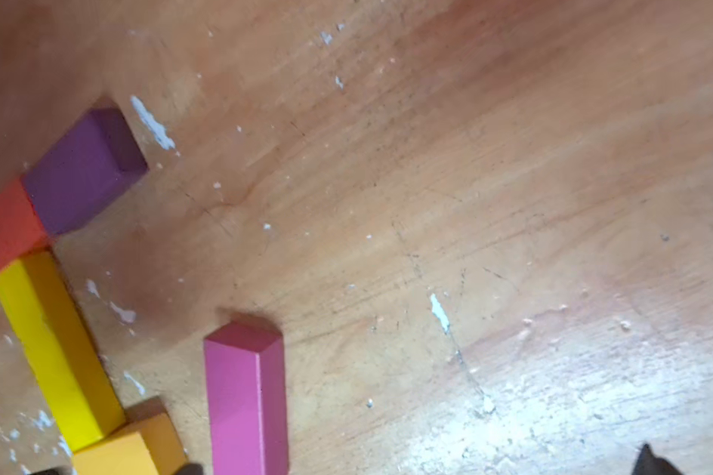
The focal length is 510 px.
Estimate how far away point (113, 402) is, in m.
0.253
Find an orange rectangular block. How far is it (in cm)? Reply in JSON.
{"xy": [7, 234], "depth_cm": 24.3}
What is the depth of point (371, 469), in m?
0.198
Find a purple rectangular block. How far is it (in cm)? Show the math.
Location: (93, 165)
Edge pixels: (57, 142), (110, 202)
Size in the image = √((110 - 57)² + (202 - 142)²) = 80 px
Actual size ≈ 3.3 cm
Depth = focal length × actual size / size in the image = 510 × 3.3 / 80 = 21.0 cm
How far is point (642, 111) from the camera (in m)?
0.138
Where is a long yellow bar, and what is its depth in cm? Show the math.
Location: (32, 291)
Edge pixels: (17, 259), (100, 439)
Size in the image = √((100 - 17)² + (439 - 259)²) = 198 px
Actual size ≈ 9.0 cm
Depth = focal length × actual size / size in the image = 510 × 9.0 / 198 = 23.2 cm
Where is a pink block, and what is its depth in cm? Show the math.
Location: (244, 363)
Edge pixels: (209, 412), (286, 408)
Size in the image = √((286 - 209)² + (412 - 408)²) = 77 px
Actual size ≈ 3.2 cm
Depth = focal length × actual size / size in the image = 510 × 3.2 / 77 = 21.2 cm
